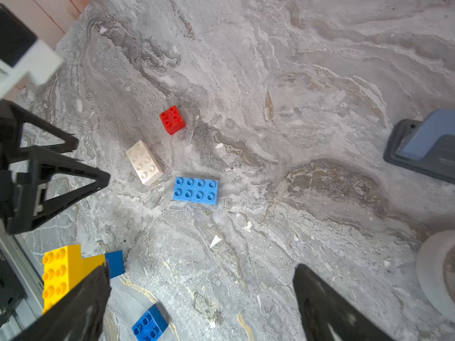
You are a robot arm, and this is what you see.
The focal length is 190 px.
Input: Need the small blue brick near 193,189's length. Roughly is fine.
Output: about 0.06 m
